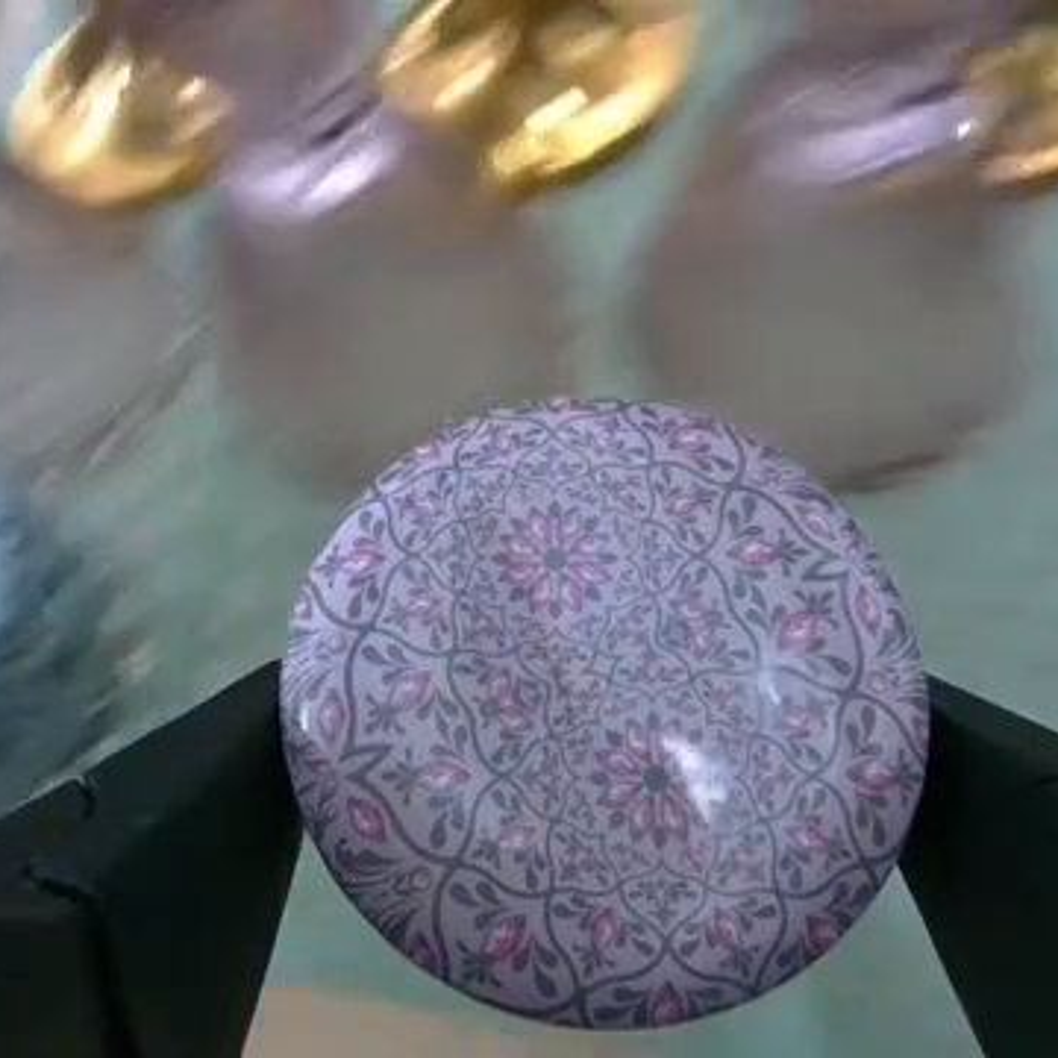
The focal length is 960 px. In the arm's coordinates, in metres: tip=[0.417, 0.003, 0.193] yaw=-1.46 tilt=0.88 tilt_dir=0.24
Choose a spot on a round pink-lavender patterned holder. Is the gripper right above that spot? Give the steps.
Round pink-lavender patterned holder: pixel (603, 747)
Where the gripper would land: (595, 704)
Gap right in the picture: about 0.002 m
Gap up in the picture: about -0.013 m
Picture right, in the arm's axes = (cos(yaw), sin(yaw)) = (cos(-1.46), sin(-1.46)) = (0.111, -0.994)
Picture up, in the arm's axes = (-sin(yaw), cos(yaw)) = (0.994, 0.111)
Move = gap right * picture right + gap up * picture up = 0.002 * (0.111, -0.994) + (-0.013) * (0.994, 0.111) = (-0.013, -0.003) m
Goal = tip + move = (0.417, 0.003) + (-0.013, -0.003) = (0.404, 0.000) m
Length of the move = sqrt((-0.013)^2 + (-0.003)^2) = 0.013 m
Lined up (within 0.02 m)? 0.013 < 0.02, so yes
